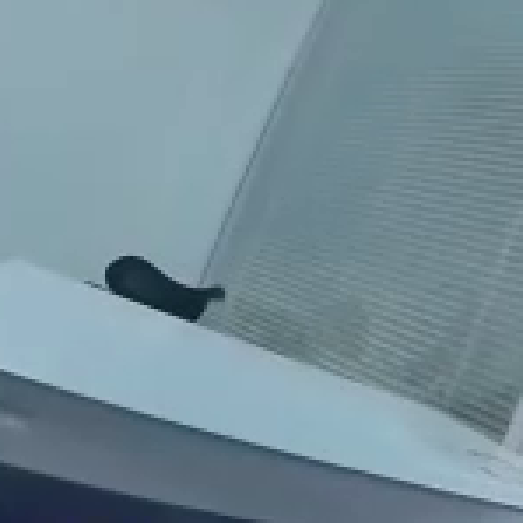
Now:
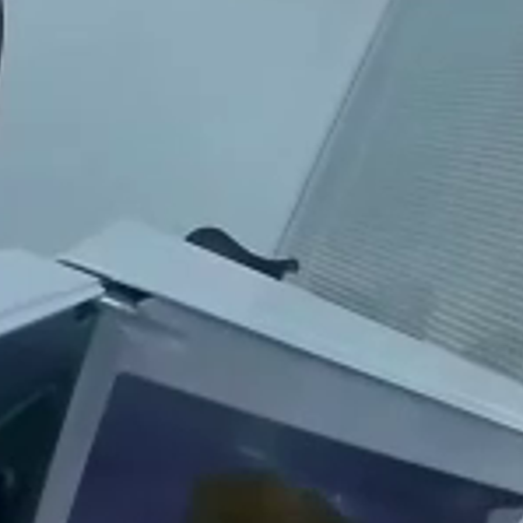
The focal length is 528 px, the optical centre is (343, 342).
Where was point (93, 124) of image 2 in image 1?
[11, 153]
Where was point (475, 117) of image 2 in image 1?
[398, 138]
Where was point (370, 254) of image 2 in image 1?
[297, 279]
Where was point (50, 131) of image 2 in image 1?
out of view
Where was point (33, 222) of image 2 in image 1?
out of view
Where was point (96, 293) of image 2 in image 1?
out of view
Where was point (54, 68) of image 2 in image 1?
out of view
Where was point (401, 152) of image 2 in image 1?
[326, 175]
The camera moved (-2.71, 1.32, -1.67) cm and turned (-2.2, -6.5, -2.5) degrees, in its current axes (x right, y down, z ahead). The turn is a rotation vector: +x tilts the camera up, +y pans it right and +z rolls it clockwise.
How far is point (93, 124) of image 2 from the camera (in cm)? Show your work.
Match in image 1: (11, 153)
Lens distortion: too large to triangulate
Estimated depth ≈ 132.0 cm
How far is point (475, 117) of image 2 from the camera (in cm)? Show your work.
Match in image 1: (398, 138)
Lens distortion: too large to triangulate
Estimated depth ≈ 127.7 cm
